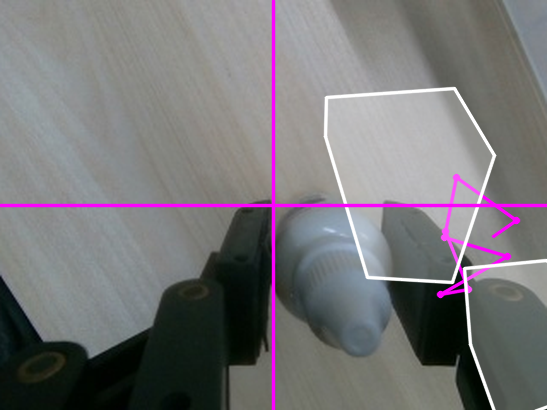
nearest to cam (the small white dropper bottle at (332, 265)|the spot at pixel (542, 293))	The small white dropper bottle at (332, 265)
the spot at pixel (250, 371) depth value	0.153 m
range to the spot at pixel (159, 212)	0.144 m
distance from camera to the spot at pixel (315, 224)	0.088 m
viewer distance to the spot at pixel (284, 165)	0.142 m
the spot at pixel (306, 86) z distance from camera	0.138 m
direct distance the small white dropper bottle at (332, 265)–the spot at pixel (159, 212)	0.088 m
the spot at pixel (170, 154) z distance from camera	0.141 m
